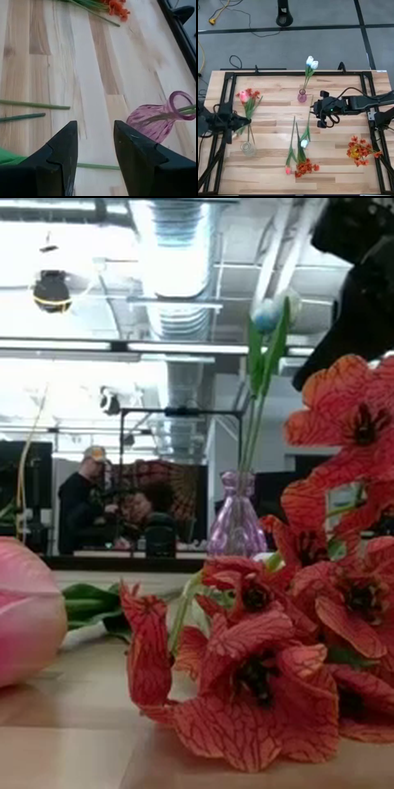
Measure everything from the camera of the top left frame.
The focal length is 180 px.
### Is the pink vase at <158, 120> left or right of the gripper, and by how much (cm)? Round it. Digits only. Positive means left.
-9

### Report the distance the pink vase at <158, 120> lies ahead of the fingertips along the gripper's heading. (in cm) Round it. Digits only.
11

